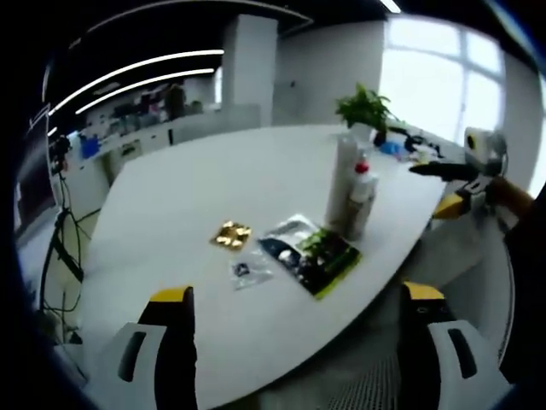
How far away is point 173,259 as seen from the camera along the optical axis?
25.7 centimetres

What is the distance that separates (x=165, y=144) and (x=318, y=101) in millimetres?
2355

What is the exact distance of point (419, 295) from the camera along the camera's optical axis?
76 millimetres

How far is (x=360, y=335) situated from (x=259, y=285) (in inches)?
6.15

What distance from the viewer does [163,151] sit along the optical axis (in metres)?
0.782

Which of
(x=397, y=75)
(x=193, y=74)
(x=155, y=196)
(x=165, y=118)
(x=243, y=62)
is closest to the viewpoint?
(x=155, y=196)

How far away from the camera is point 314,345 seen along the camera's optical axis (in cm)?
17.1

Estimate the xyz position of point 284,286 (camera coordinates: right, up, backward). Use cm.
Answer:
(-0.9, -10.8, -24.1)

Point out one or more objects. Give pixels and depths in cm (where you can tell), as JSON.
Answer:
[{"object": "small clear sachet", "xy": [250, 272]}, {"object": "gold sachet", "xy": [231, 235], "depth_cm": 31.9}, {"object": "green-black sachet", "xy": [312, 254], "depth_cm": 28.9}, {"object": "tube", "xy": [345, 179], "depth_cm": 26.5}, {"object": "potted plant", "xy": [365, 107], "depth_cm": 87.6}]

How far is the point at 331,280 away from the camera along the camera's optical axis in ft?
0.818

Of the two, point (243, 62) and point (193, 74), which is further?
point (193, 74)

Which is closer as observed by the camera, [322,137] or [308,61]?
[322,137]

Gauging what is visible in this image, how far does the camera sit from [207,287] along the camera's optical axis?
0.742 ft

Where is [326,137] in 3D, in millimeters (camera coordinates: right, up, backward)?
(212, 431, -1008)

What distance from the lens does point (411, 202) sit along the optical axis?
0.455 meters

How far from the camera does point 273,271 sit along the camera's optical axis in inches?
10.31

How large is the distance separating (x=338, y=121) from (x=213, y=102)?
11.627 feet

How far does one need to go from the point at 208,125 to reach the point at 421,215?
1.388 metres
